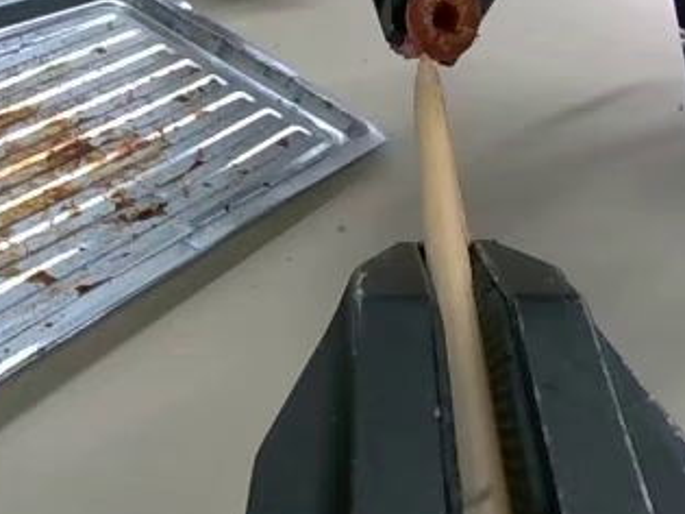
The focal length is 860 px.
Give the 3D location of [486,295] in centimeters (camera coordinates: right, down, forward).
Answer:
(1.4, 0.4, 8.5)

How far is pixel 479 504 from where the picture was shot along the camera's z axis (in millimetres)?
68

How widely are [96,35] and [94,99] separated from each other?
1.90 inches

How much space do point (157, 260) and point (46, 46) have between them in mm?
132

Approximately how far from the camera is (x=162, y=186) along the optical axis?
259 millimetres

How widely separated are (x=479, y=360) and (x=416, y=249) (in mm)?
16

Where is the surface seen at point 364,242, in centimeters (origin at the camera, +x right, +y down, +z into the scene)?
(0.7, -0.4, 25.1)

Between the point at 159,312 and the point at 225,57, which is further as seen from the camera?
the point at 225,57

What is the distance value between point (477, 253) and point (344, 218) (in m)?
0.17

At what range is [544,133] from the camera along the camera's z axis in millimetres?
344

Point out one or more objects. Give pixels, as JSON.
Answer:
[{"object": "reddish-brown sausage", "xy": [442, 16]}]

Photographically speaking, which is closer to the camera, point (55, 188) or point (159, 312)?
point (159, 312)

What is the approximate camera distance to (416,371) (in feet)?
0.23

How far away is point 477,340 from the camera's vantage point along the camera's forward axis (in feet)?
0.27

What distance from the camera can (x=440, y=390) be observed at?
69mm

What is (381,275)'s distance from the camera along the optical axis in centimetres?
8.3

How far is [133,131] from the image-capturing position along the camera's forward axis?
27.9cm

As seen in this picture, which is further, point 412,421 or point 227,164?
point 227,164
